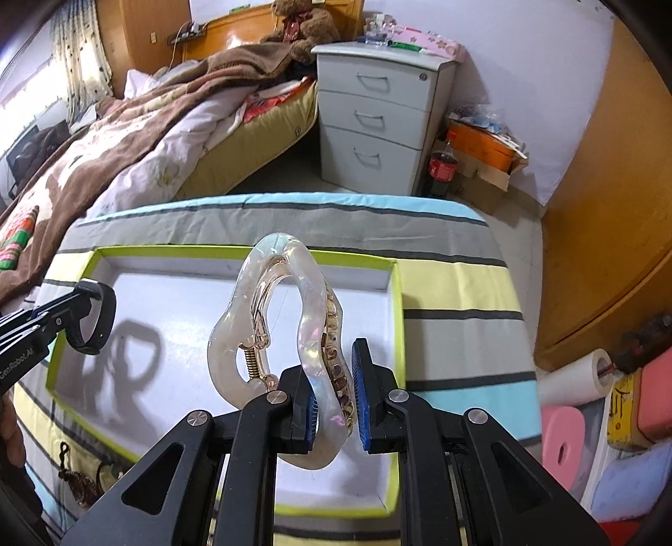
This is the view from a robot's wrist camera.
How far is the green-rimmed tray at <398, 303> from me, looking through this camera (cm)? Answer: 14.6 centimeters
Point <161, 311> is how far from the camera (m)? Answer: 0.172 meters
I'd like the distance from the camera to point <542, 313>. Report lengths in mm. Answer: 669 millimeters
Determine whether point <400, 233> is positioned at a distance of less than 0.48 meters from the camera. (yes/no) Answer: yes
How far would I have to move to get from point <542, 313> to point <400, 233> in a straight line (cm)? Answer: 81.0 centimeters
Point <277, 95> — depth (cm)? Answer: 67.3 centimeters
